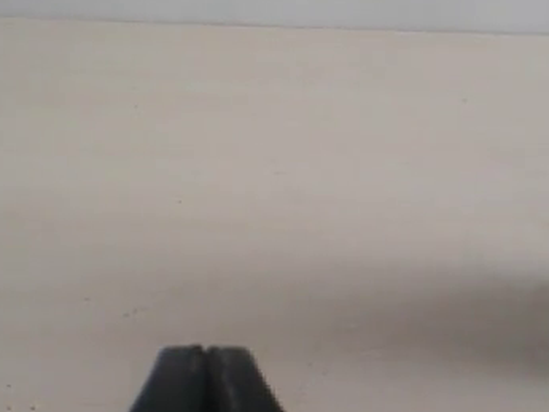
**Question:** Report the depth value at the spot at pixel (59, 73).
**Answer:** 0.583 meters

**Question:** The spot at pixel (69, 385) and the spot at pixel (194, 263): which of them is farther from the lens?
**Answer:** the spot at pixel (194, 263)

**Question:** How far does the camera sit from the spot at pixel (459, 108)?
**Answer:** 0.592 meters

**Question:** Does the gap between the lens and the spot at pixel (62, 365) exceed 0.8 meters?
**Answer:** nope

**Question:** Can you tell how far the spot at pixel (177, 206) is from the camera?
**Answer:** 0.459 meters

